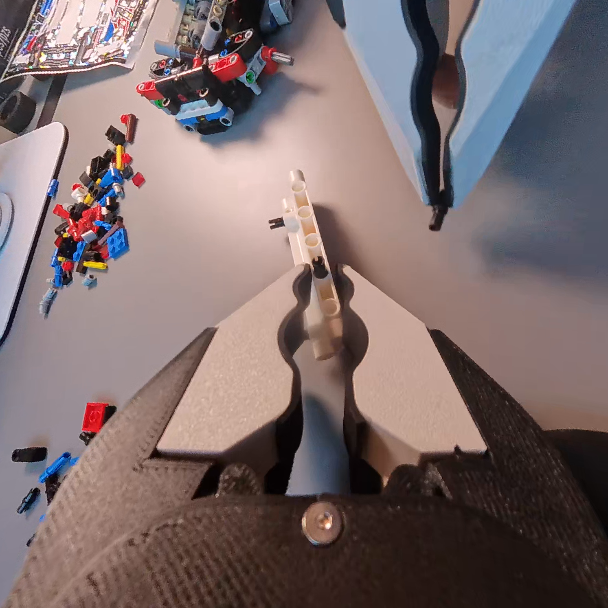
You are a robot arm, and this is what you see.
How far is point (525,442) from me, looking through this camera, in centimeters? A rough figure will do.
6 cm
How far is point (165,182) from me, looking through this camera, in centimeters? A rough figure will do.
24 cm
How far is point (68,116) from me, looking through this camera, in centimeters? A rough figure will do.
33 cm
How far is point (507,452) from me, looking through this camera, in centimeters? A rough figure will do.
6 cm
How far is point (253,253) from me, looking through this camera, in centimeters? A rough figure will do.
18 cm
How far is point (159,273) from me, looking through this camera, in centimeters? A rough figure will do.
22 cm
